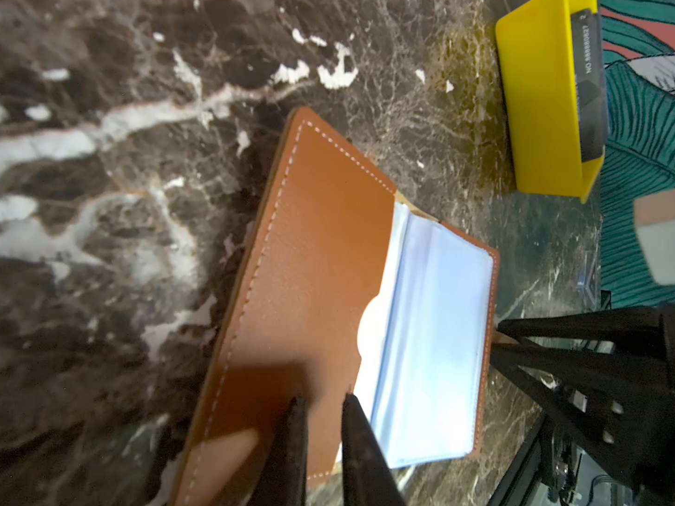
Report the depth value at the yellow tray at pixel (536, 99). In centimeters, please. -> 20.4 cm
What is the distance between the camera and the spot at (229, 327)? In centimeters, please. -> 8.0 cm
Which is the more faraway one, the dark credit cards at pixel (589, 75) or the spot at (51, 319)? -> the dark credit cards at pixel (589, 75)
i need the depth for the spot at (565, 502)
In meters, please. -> 0.345 m
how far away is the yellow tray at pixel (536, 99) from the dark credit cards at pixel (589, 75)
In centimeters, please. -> 4.2 cm
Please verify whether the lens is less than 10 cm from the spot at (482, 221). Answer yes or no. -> no
